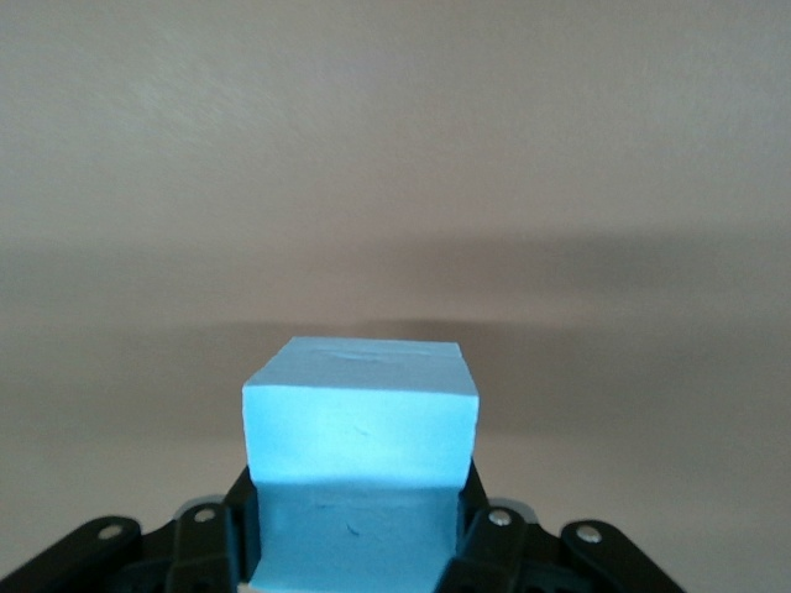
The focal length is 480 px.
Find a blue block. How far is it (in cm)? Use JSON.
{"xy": [361, 425], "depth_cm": 12.1}
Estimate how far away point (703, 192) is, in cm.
23.1
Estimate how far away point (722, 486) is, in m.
0.270
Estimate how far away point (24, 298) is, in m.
0.256
